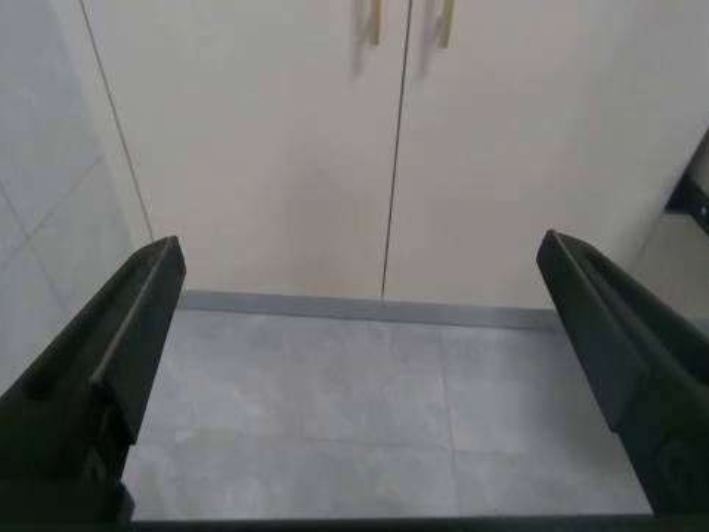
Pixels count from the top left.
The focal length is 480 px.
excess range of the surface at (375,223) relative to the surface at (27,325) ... 25.0 cm
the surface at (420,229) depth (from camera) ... 78.6 cm
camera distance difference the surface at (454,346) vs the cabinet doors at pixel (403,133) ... 29.9 cm
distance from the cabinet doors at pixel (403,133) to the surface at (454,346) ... 47.3 cm
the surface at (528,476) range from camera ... 78.1 cm
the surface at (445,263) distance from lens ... 83.6 cm
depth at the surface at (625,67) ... 60.6 cm
